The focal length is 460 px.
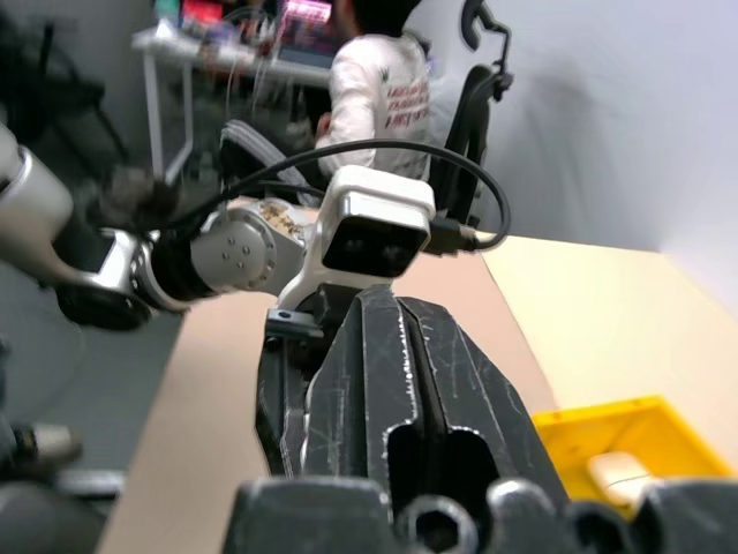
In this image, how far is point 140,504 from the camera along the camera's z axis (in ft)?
0.983

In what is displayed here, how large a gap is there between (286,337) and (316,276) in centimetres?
3.1

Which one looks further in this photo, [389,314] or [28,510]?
[28,510]

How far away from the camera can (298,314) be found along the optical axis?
213mm

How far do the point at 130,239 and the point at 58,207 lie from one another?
4.9cm

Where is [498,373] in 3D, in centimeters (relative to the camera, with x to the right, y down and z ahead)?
(2.1, 1.5, 6.9)

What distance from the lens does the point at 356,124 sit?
0.952 meters

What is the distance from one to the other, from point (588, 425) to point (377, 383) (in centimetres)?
35.5

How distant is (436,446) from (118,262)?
0.320 metres

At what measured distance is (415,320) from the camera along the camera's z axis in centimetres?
7.9

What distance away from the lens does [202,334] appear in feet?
1.412

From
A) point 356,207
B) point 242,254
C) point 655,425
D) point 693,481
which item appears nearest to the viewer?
point 693,481

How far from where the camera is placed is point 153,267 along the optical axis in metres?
0.320

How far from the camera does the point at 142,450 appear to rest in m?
0.329

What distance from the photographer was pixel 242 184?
27.6 cm

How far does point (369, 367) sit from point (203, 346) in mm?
386

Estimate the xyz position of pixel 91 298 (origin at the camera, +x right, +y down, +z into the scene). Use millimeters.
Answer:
(-192, 16, 319)

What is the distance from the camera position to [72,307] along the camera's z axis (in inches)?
12.82

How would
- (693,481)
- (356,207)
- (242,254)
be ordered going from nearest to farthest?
(693,481)
(356,207)
(242,254)

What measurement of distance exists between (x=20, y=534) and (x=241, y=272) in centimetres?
35.2

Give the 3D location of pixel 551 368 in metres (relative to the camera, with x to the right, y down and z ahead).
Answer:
(0.205, 0.101, 0.494)

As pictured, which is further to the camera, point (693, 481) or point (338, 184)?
point (338, 184)
